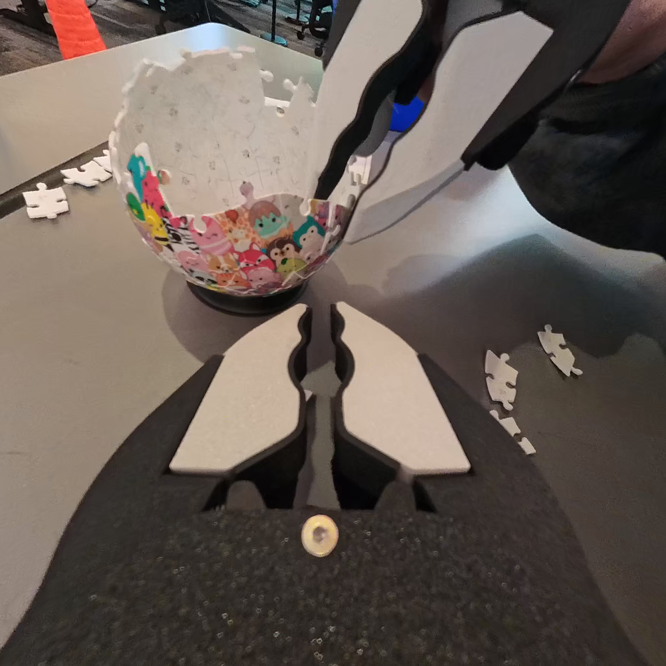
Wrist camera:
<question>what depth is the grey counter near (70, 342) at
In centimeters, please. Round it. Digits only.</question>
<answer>17</answer>
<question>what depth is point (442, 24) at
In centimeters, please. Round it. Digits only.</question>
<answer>12</answer>
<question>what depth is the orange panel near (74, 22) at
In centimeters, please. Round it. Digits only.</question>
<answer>116</answer>
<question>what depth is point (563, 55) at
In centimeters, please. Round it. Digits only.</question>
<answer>9</answer>
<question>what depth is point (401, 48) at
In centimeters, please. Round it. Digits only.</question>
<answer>11</answer>
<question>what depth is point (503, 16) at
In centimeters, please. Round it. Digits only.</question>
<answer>10</answer>
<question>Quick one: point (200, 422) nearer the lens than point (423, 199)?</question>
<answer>Yes</answer>
